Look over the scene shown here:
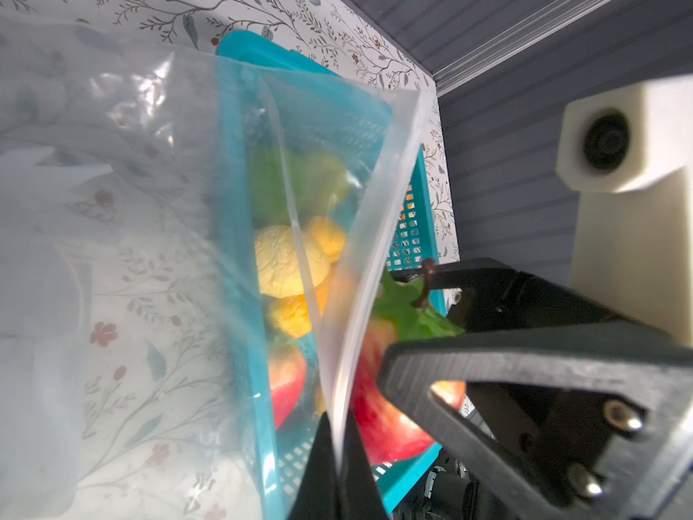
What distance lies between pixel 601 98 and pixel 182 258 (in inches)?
10.91

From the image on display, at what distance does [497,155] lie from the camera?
680 mm

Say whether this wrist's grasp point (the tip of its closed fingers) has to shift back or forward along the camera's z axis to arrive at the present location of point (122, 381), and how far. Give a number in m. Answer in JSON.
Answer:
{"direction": "forward", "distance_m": 0.113}

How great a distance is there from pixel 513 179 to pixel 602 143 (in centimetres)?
62.3

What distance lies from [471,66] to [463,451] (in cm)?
80.9

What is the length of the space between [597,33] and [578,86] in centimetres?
8.6

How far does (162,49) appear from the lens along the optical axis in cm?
25.4

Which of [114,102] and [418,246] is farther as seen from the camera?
[418,246]

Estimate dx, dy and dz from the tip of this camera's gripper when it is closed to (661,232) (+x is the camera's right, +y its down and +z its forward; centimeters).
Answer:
(11.0, -5.9, 0.7)

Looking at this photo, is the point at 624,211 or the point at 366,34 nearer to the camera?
the point at 624,211

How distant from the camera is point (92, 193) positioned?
8.11 inches

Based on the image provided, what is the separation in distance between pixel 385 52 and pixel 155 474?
0.649 meters

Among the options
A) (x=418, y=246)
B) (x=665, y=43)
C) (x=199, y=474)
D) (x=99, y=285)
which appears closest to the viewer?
(x=99, y=285)

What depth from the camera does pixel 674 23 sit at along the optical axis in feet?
1.623

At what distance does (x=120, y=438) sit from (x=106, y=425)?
0.046ft

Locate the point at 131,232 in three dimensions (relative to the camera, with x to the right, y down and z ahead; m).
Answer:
(-0.168, -0.020, 0.221)

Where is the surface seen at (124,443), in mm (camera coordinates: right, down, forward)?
(-160, 123, 203)

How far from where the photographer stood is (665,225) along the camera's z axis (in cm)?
10.0

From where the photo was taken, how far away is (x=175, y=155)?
0.252 m

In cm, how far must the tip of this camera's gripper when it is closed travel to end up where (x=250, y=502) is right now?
24.5

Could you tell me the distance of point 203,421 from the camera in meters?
0.243

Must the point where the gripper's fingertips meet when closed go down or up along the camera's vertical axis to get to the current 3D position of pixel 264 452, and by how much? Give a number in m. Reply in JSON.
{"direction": "down", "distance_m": 0.056}

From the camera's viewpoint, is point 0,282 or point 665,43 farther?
point 665,43

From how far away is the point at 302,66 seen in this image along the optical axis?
9.25 inches

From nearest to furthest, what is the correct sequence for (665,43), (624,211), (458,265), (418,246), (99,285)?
(624,211), (458,265), (99,285), (418,246), (665,43)

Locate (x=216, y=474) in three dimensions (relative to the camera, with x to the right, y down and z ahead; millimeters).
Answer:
(-112, 172, 246)

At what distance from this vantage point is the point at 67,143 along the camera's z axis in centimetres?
19.9
